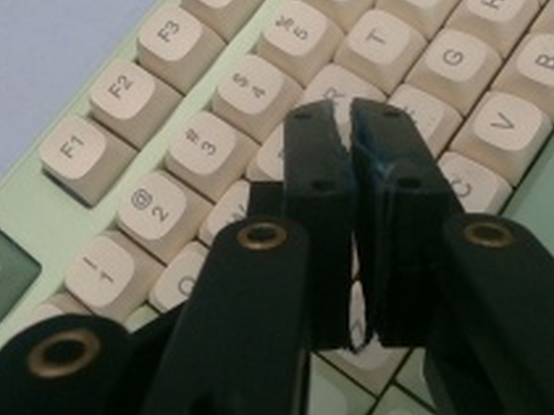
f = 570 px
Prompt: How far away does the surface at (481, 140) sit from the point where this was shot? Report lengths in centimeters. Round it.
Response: The depth is 13 centimeters.

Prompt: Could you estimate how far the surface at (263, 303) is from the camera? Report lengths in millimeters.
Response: I'd say 67 millimeters.

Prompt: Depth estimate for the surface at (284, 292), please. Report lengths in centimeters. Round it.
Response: 7 centimeters.

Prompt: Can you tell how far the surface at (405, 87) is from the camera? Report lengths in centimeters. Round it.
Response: It's roughly 13 centimeters from the lens.

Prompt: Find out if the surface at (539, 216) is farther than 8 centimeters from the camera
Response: yes

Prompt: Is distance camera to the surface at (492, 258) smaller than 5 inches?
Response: yes

